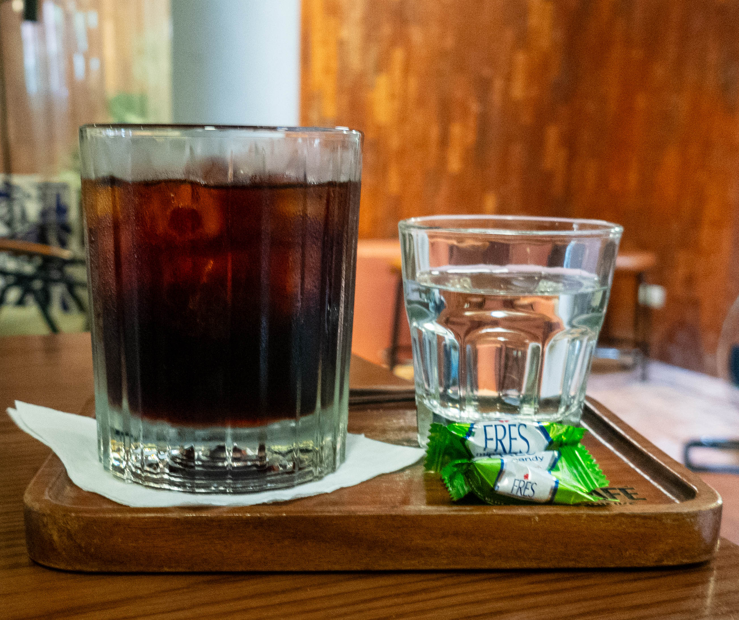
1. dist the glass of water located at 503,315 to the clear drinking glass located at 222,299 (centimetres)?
Roughly 10.7 cm.
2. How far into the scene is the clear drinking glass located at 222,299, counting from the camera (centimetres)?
Roughly 32.4 cm.
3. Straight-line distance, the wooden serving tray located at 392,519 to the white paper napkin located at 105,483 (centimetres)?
Roughly 8.4 cm.
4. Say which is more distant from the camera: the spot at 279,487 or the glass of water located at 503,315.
The glass of water located at 503,315.
